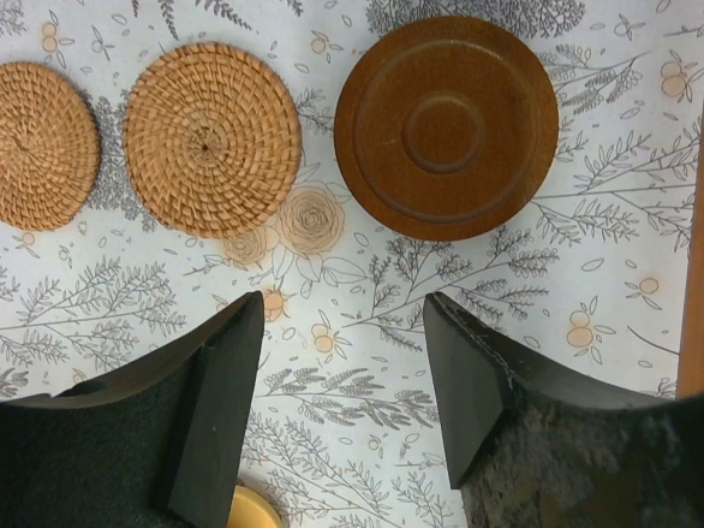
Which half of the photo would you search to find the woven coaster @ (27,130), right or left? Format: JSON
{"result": "left"}
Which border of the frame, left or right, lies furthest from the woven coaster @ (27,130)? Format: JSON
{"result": "right"}
